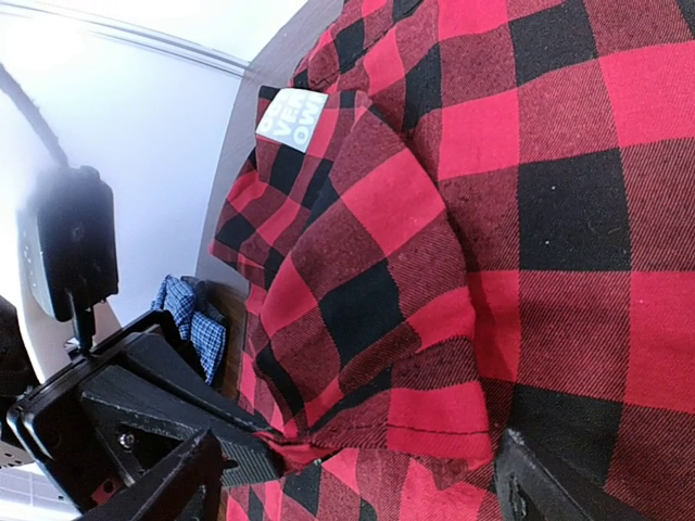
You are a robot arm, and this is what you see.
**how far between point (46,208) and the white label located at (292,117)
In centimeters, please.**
23.0 centimeters.

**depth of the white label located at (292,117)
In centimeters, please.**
29.1 centimeters.

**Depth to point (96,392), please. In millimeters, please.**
106 millimeters.

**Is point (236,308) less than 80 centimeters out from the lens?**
Yes.

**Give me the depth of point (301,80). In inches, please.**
12.0 inches.

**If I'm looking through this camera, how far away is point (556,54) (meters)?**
0.118 meters.

